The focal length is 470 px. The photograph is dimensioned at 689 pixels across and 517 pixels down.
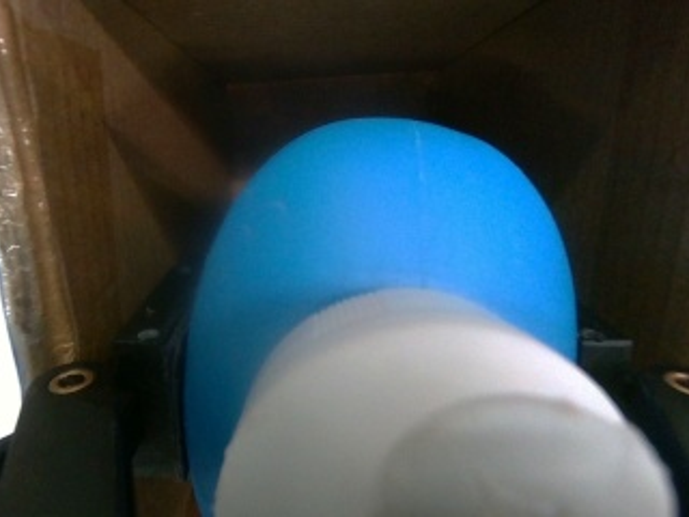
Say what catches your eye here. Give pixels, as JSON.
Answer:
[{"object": "blue rounded bottle", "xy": [384, 235]}, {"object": "white cap", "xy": [446, 421]}]

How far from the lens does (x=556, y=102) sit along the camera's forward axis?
108mm

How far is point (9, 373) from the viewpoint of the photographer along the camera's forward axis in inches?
9.49

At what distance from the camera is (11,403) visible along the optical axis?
0.805ft

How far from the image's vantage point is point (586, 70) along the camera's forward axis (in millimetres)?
104

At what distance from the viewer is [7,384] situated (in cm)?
24.2

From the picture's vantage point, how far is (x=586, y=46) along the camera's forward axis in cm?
10.4
